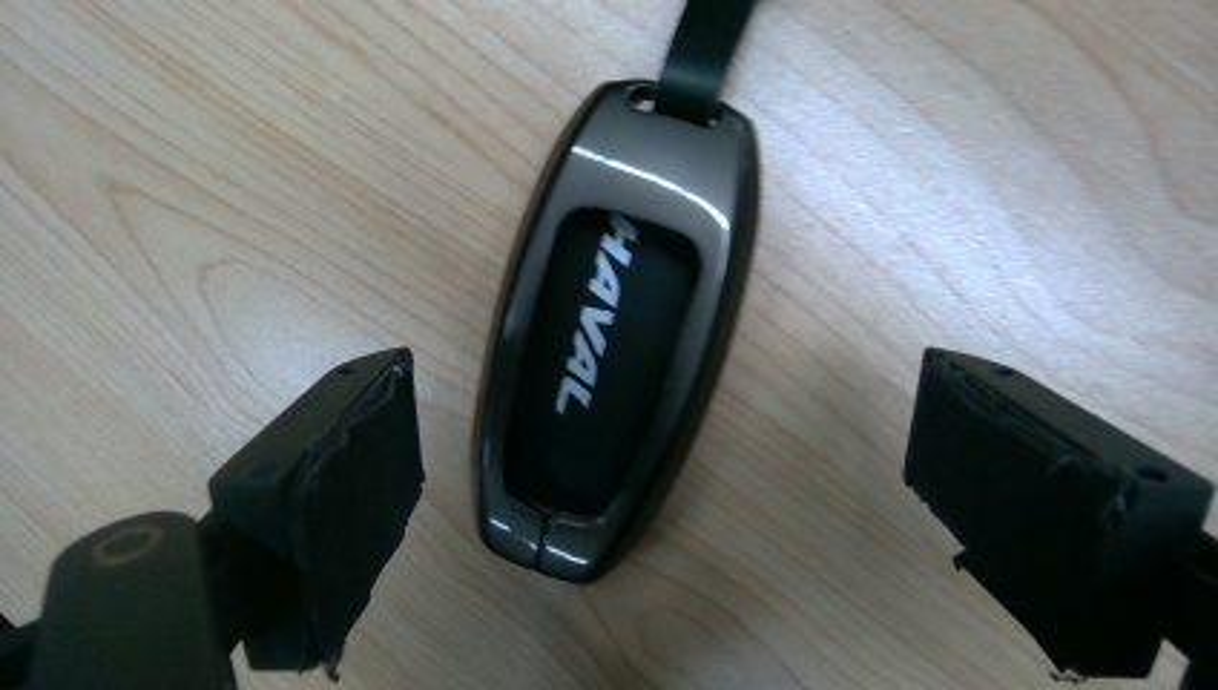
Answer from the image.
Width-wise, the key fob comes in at 4 cm.
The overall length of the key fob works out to 8 cm.
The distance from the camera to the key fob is 11 cm.
